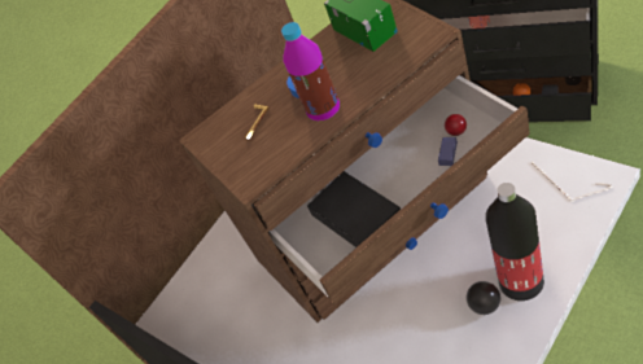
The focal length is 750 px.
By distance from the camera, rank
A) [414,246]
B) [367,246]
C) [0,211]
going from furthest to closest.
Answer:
[414,246] > [0,211] > [367,246]

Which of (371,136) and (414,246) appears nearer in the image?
(371,136)

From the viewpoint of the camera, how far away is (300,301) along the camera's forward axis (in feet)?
5.17

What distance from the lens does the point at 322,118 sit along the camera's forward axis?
1336 mm

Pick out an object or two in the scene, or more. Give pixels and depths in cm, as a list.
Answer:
- bottle (515, 244): 133.5 cm
- ball (455, 125): 141.6 cm
- box (351, 209): 136.7 cm

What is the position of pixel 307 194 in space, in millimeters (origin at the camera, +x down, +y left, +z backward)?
(23, 24, -1336)

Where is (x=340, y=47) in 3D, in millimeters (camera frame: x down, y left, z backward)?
(-260, -36, -1448)

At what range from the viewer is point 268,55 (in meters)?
1.89

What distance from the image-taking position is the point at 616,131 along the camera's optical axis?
2744 mm

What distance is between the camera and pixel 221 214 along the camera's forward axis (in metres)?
1.92

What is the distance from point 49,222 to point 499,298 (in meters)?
0.90

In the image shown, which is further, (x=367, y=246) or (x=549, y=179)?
(x=549, y=179)

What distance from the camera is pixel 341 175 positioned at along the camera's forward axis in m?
1.42

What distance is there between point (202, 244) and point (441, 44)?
0.78m

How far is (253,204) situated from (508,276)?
511 mm

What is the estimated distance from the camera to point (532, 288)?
1458 millimetres

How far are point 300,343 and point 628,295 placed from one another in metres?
1.26

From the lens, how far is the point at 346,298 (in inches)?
62.52
